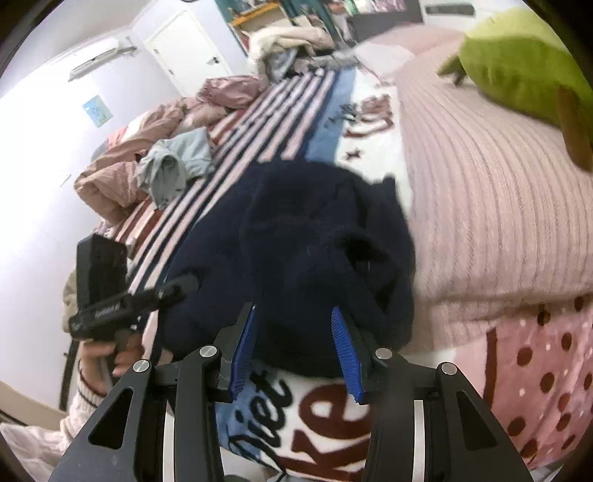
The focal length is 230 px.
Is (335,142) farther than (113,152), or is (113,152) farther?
(113,152)

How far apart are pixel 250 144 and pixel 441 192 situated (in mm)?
535

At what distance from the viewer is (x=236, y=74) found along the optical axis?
2.335 m

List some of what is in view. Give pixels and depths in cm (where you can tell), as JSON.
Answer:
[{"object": "green plush toy", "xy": [526, 63]}, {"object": "grey-blue garment", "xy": [178, 163], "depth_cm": 54.0}, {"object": "pink quilt", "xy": [148, 126], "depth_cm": 74.0}, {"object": "dark navy knit garment", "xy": [311, 237]}, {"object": "pink ribbed cover", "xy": [482, 185], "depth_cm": 12.7}]

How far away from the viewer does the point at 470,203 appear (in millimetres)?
132

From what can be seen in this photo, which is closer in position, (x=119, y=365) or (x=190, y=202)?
(x=119, y=365)

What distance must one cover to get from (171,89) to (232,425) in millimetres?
3921

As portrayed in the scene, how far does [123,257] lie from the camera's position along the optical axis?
24.3 centimetres

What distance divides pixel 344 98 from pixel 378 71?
192 mm

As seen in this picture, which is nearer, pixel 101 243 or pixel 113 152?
pixel 101 243

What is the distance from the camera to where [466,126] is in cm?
16.5

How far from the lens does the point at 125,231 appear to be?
2.019 feet

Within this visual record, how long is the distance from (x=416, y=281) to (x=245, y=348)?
0.459 feet

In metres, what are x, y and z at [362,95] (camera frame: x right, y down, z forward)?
(0.192, -0.426, 0.495)

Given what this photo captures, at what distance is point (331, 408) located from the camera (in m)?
0.157

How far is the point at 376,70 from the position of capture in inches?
21.02

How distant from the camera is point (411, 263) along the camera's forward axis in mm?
160

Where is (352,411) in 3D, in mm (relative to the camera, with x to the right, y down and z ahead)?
(49, 130, 147)
